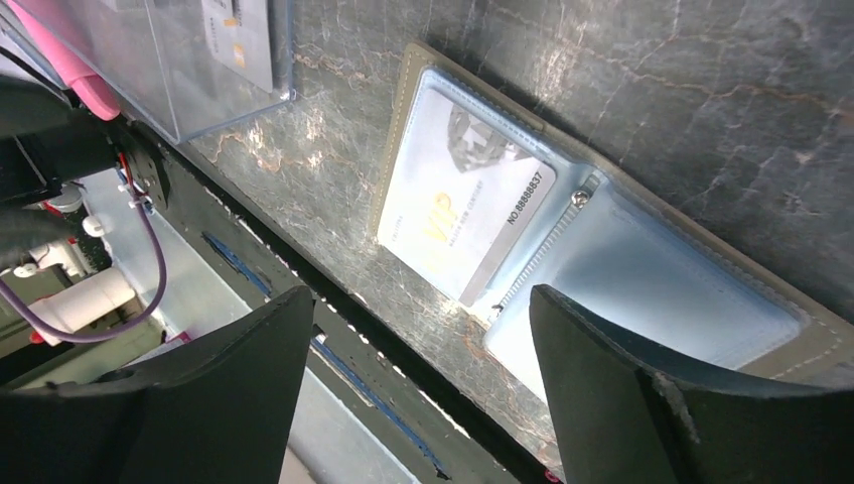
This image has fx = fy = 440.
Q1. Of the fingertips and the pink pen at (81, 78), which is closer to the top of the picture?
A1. the pink pen at (81, 78)

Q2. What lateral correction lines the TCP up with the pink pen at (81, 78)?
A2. left: 30.7 centimeters

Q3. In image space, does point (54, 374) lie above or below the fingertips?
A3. below

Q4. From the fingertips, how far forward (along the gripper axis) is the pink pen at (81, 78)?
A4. 27.7 centimeters

